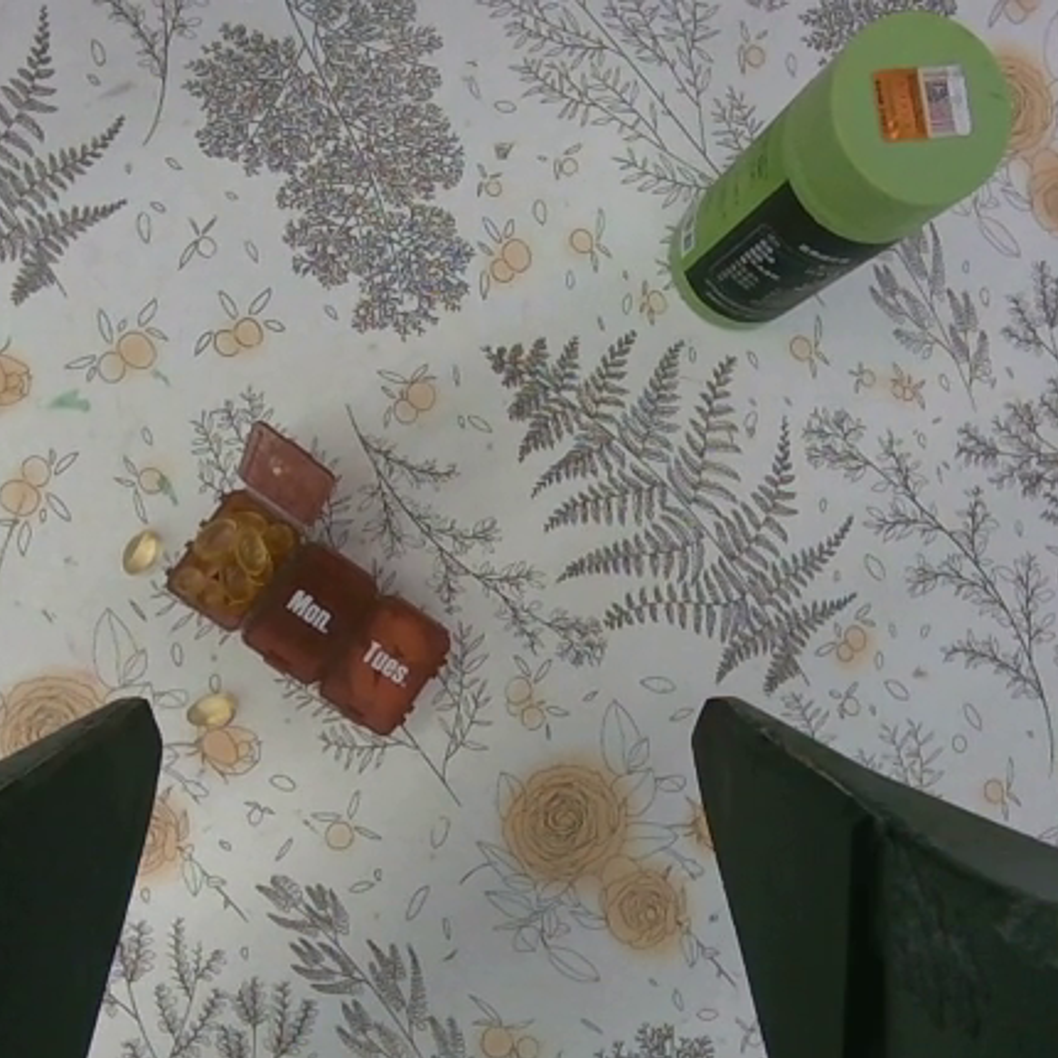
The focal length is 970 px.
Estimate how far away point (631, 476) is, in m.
0.337
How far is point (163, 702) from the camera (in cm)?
31.4
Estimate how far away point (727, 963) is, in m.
0.338
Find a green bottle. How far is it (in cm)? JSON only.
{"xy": [899, 129], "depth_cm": 23.7}
